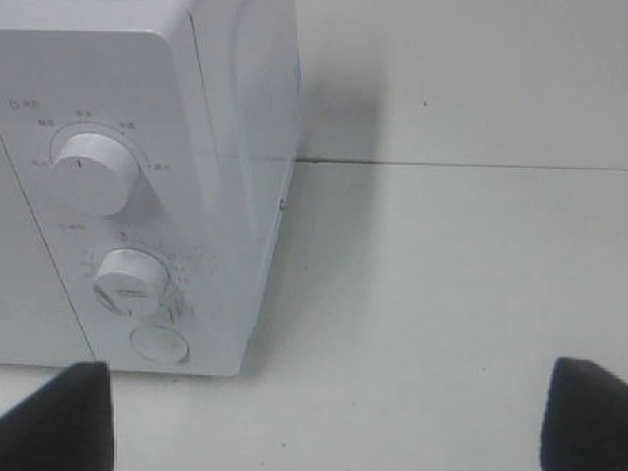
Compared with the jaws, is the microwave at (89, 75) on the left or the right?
left
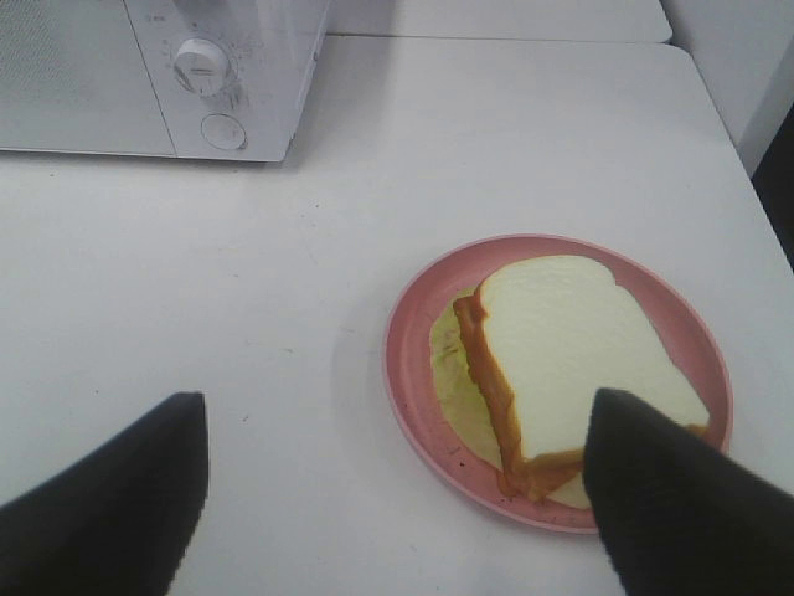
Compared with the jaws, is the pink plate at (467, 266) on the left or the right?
right
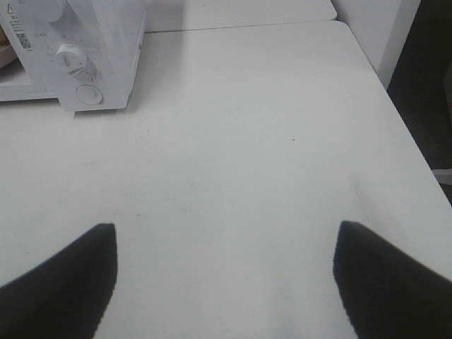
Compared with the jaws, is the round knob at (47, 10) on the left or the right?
left
